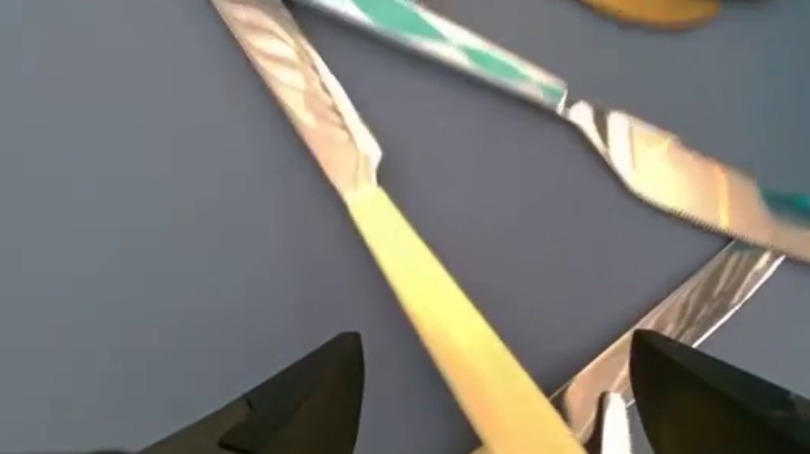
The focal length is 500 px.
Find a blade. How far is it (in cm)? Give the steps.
Position in the image: (304, 85)
Endpoints: (277, 101), (328, 68)
Apparent span = √((328 - 277)² + (101 - 68)²) = 61 px
True span ≈ 1.6 cm
Depth = focal length · true span / apparent span = 500 · 1.6 / 61 = 13.1 cm
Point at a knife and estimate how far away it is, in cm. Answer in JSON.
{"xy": [694, 186], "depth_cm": 14.2}
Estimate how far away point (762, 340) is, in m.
0.14
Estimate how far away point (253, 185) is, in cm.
13.1
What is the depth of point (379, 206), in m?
0.13
